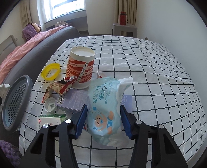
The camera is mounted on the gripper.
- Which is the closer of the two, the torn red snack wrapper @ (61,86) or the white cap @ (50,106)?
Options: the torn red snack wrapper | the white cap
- the torn red snack wrapper
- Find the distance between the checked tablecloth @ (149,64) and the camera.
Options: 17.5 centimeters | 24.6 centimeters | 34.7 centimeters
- 24.6 centimeters
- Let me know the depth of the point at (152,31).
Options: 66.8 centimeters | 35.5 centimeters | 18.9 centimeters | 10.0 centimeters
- 66.8 centimeters
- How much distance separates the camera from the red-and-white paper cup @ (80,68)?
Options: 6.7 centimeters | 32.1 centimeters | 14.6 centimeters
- 14.6 centimeters
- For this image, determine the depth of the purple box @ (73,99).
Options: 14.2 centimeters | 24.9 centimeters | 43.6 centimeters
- 14.2 centimeters
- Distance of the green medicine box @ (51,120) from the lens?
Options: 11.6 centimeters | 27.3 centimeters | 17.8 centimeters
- 11.6 centimeters
